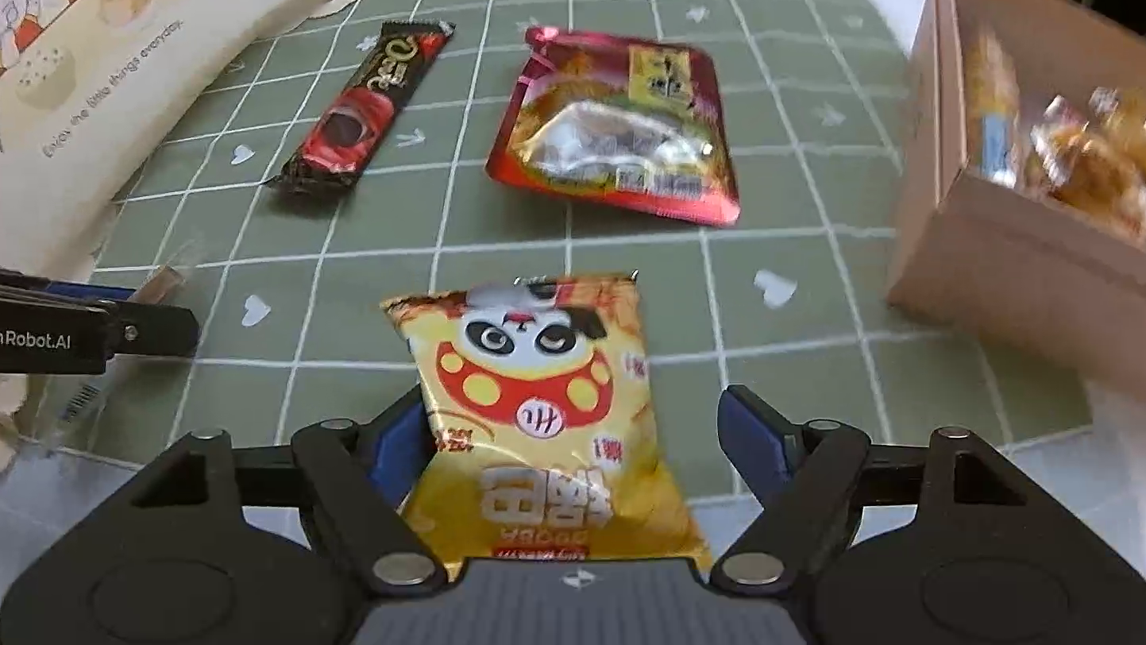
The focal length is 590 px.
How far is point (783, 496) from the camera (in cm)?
6.9
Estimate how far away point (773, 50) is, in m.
0.297
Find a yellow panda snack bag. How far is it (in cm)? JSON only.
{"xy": [547, 465], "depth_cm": 11.4}
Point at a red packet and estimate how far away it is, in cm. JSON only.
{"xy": [609, 117], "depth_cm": 24.2}
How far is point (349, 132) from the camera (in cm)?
26.0
